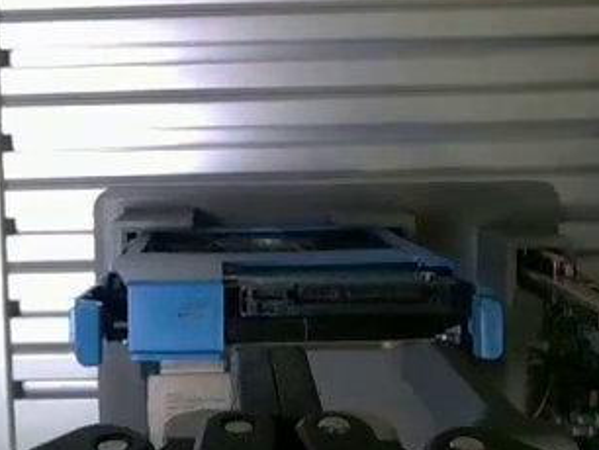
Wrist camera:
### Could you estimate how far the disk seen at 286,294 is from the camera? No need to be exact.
About 22 centimeters.

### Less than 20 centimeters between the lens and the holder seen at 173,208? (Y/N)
N

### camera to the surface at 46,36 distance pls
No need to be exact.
It's roughly 35 centimeters from the lens.

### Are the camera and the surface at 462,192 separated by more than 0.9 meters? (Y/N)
N

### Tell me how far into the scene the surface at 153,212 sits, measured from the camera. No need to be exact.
About 35 centimeters from the camera.

